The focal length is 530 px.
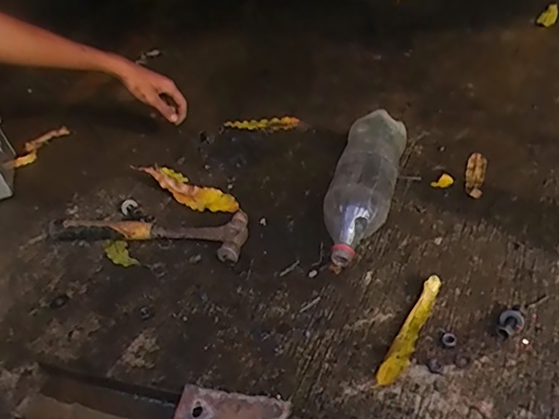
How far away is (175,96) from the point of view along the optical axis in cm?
90.7

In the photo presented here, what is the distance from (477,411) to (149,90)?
66.0 centimetres

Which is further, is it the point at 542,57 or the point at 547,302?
the point at 542,57

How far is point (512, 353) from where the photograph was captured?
610 mm

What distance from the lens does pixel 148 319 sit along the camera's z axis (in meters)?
0.730

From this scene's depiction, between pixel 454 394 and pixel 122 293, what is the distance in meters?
0.468

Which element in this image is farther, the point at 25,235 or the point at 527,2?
the point at 527,2

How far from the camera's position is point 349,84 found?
1.026m

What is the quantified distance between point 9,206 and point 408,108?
73.5 centimetres

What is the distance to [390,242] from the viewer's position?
0.753 m

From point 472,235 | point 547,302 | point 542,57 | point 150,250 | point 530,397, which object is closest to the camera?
point 530,397

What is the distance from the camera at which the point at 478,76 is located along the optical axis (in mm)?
1003

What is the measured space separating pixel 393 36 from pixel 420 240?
58.2 cm

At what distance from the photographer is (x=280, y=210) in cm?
83.6

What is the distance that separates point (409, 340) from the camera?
0.633 metres

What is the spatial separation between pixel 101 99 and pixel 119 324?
53.1 cm

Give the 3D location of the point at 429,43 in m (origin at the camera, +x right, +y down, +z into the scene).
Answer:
(0.316, -0.350, 1.111)

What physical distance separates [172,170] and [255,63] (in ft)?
1.449

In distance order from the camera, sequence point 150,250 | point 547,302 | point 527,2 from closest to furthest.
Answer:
point 547,302 < point 150,250 < point 527,2

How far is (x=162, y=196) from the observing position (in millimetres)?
875

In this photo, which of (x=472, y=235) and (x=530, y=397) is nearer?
(x=530, y=397)

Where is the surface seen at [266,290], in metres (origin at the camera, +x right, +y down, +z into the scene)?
(-0.018, 0.113, 0.734)

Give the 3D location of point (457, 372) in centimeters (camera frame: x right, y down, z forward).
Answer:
(20.5, 18.8, 60.5)
